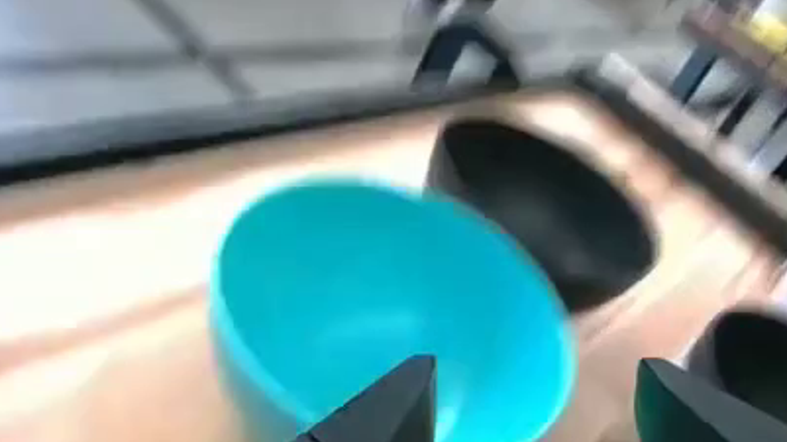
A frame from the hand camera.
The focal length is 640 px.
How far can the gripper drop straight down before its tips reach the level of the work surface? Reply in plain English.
I'd estimate 0.174 m.
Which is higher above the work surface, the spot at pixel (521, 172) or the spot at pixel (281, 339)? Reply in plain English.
It's the spot at pixel (521, 172).
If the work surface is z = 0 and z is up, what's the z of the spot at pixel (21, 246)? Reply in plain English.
It's 0.000 m up.
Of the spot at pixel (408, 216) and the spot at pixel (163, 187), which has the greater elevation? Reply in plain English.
It's the spot at pixel (408, 216).
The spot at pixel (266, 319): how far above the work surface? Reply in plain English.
It's 0.029 m up.
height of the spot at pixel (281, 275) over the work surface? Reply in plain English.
It's 0.040 m up.
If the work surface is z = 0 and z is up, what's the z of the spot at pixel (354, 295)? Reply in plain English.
It's 0.025 m up.
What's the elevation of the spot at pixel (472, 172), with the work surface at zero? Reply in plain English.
Its height is 0.041 m.
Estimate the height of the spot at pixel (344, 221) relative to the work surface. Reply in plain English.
Its height is 0.057 m.
